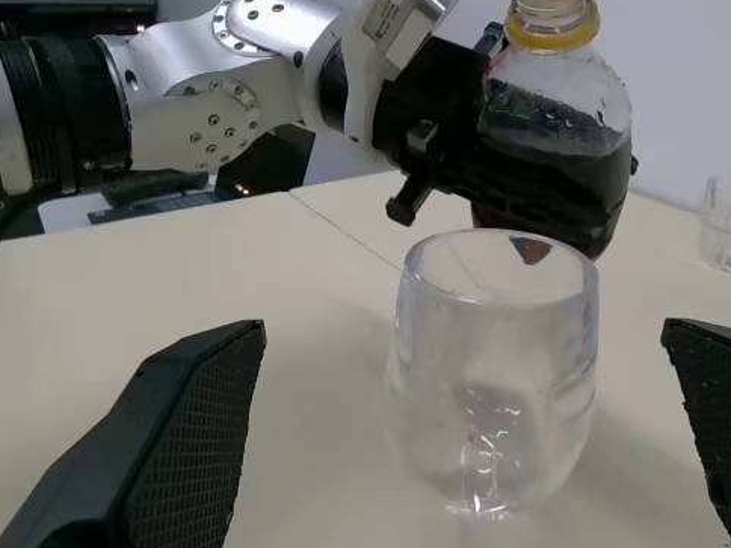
Operator: Find the depth of the drink near (556, 177).
Robot: 0.217m.
Operator: At what distance from the camera does the point at (123, 394) appear?
Robot: 0.072m.
Operator: Is the point at (209, 52) nearer the camera than the point at (533, 129), or is it the reverse?
Robot: The point at (533, 129).
Operator: Is the point at (453, 118) nearer the camera than the point at (118, 434) is? True or false?
Robot: False.
Operator: Less than 0.1m between the lens and the point at (458, 103)? True or false?
Robot: False.
